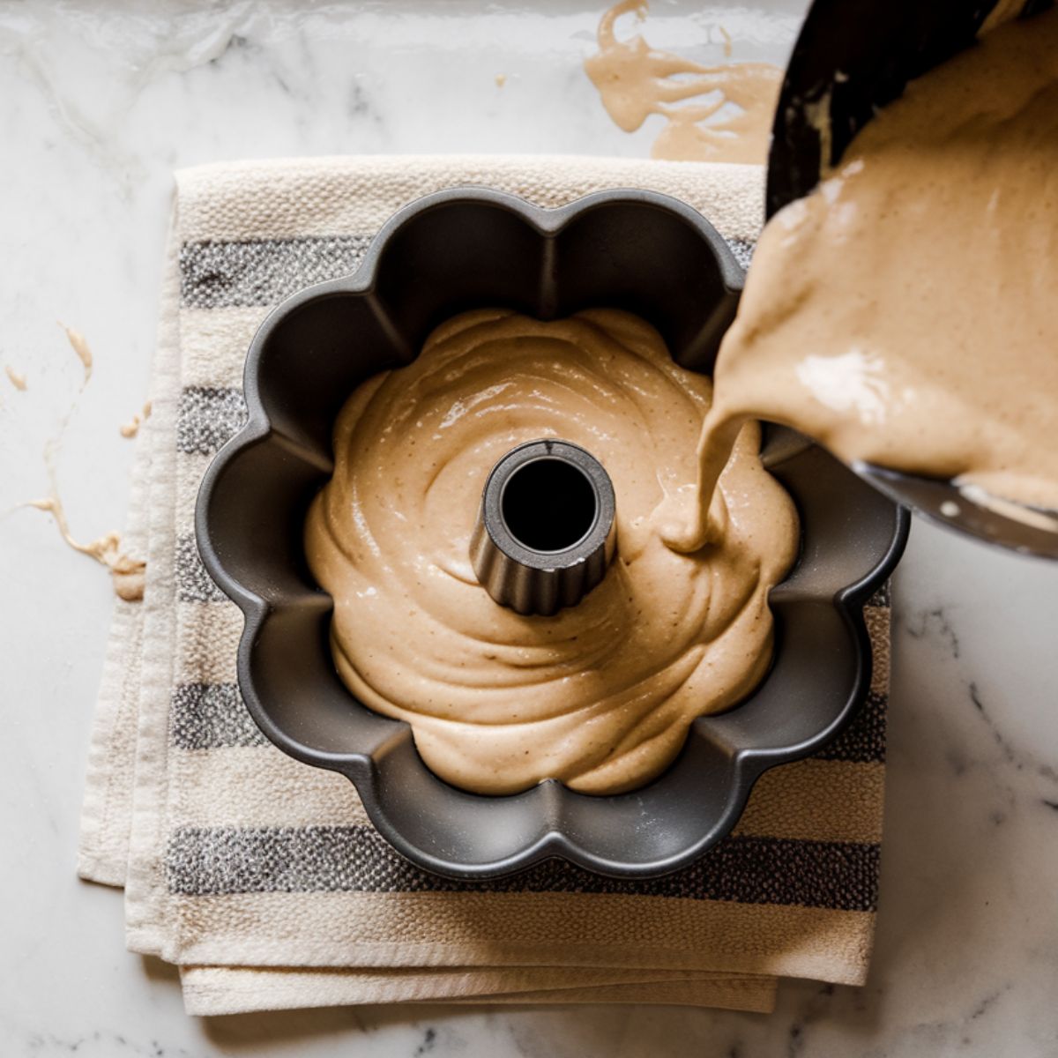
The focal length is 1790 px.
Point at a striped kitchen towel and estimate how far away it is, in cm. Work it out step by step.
Location: (301, 830)
Endpoints: (181, 176), (568, 995)
Size in the image = √((568 - 181)² + (995 - 176)²) = 906 px
Real size ≈ 34.3 cm
Distance = focal length · real size / size in the image = 1790 · 34.3 / 906 = 67.8 cm
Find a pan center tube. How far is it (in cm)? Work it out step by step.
Location: (544, 527)
Endpoints: (523, 612), (565, 443)
Size in the image = √((565 - 523)² + (612 - 443)²) = 174 px
Real size ≈ 6.2 cm
Distance = focal length · real size / size in the image = 1790 · 6.2 / 174 = 63.8 cm
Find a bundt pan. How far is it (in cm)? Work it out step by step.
Location: (296, 465)
Endpoints: (370, 248), (704, 845)
Size in the image = √((704 - 370)² + (845 - 248)²) = 684 px
Real size ≈ 24.2 cm
Distance = focal length · real size / size in the image = 1790 · 24.2 / 684 = 63.3 cm
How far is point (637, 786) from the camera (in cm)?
65.2
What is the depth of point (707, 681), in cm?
64.5
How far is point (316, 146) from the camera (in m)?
0.73
